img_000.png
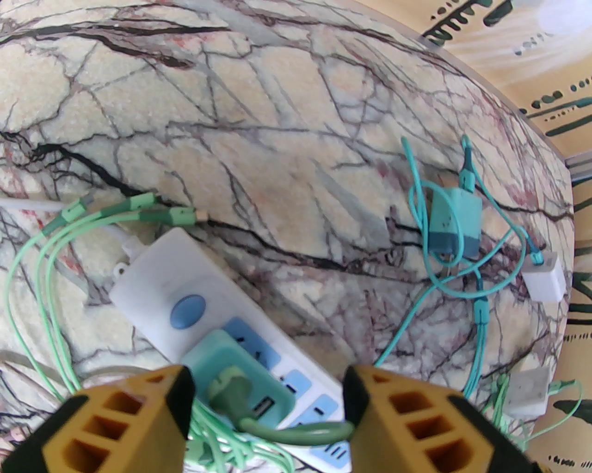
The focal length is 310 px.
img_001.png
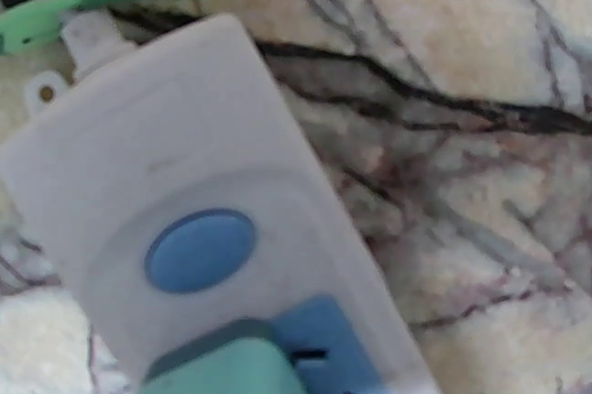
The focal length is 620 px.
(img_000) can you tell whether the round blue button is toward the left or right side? Left.
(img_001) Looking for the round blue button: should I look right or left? Left.
